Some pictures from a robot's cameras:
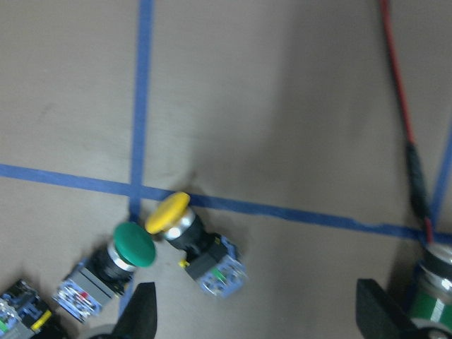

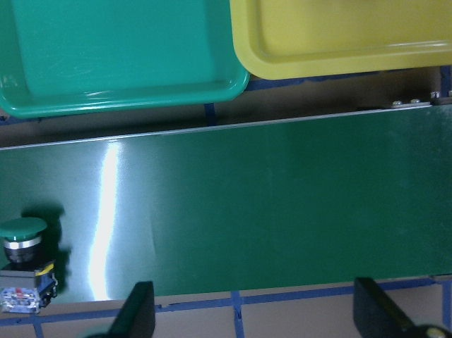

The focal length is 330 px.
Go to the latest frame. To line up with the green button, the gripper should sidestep left.
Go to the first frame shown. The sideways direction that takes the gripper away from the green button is right.
